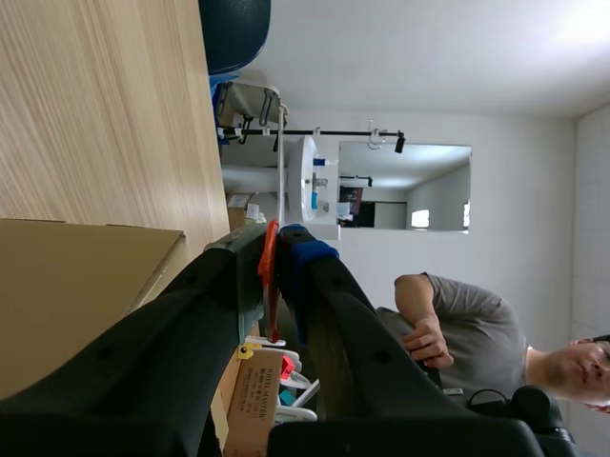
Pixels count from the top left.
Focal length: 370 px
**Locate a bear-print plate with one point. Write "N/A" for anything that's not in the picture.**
N/A

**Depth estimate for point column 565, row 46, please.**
I'd say 1.56 m.

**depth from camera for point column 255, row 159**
Roughly 2.39 m from the viewpoint.

